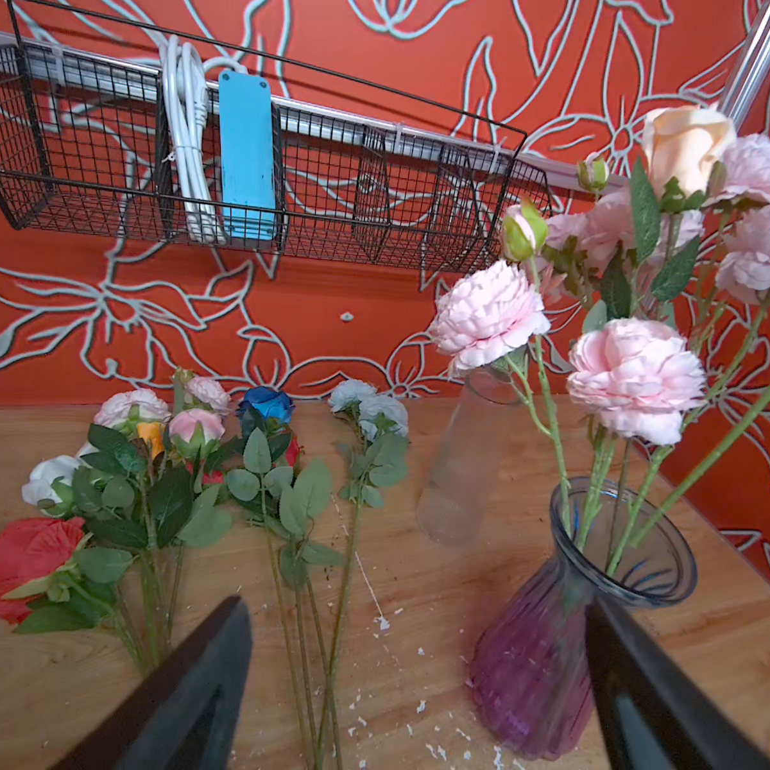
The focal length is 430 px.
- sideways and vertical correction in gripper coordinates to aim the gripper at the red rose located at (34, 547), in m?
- 0.330 m left / 0.211 m down.
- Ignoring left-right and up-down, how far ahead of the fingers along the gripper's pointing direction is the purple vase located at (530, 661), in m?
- 0.148 m.
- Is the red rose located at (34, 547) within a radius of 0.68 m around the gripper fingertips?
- Yes.
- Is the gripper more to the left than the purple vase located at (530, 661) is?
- Yes.
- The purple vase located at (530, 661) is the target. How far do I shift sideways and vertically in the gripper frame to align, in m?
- 0.095 m right / 0.261 m down.
